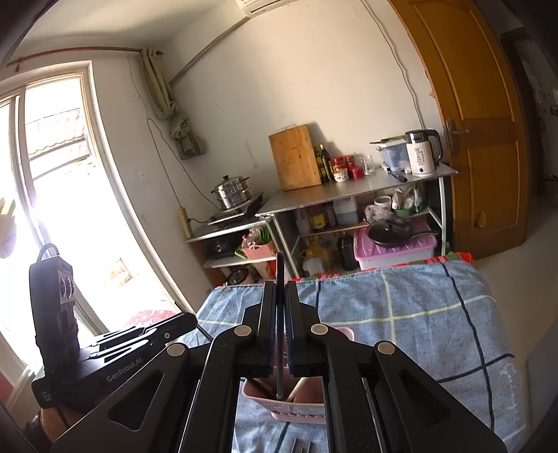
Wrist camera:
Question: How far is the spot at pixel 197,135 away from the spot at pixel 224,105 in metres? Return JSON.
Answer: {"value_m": 0.36}

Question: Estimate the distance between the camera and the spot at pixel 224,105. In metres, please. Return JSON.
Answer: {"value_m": 1.46}

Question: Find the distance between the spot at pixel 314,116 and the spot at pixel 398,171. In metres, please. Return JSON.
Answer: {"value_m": 0.69}

